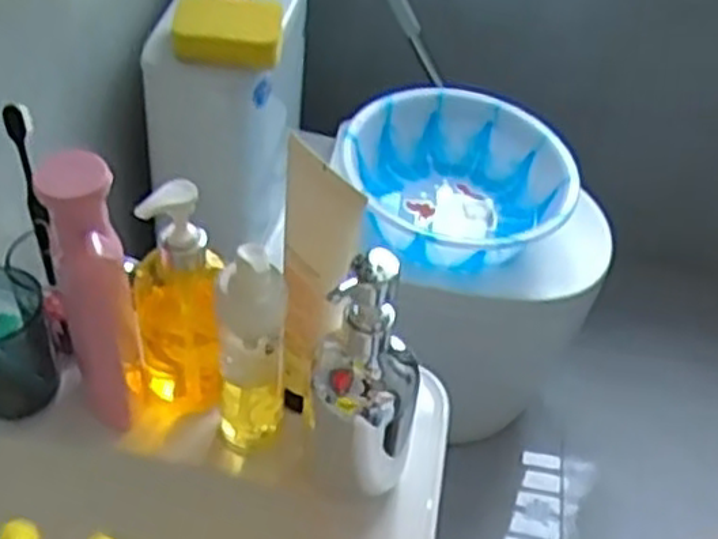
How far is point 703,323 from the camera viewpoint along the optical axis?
168.9cm

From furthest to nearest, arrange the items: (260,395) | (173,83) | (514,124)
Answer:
1. (514,124)
2. (173,83)
3. (260,395)

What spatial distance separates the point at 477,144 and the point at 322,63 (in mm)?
507

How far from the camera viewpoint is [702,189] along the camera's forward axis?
1720 millimetres

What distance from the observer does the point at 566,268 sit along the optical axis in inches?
50.93

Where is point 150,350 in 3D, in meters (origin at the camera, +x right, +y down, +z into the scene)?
(-0.150, 0.058, 0.657)

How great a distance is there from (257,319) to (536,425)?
1.155 meters

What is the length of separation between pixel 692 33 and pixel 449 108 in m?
0.493

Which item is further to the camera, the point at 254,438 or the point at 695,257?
the point at 695,257

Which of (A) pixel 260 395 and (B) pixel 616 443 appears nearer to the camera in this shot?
(A) pixel 260 395

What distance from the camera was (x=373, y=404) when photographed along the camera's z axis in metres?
0.573

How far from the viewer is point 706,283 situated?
171.6cm

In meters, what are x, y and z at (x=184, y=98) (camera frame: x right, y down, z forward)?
(-0.214, -0.209, 1.121)

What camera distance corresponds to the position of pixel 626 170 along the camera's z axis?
1800 mm

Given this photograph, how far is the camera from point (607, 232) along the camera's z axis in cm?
136.7

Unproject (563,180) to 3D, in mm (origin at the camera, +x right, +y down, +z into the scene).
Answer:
(298, -130, 1325)

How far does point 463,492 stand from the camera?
1.635 meters

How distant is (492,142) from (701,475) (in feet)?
2.461

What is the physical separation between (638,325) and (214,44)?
100.0 cm

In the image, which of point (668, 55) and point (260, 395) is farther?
point (668, 55)

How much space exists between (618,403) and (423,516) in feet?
3.327

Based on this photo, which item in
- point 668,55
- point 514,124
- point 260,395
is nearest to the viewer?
point 260,395

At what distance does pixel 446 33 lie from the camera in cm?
171.6
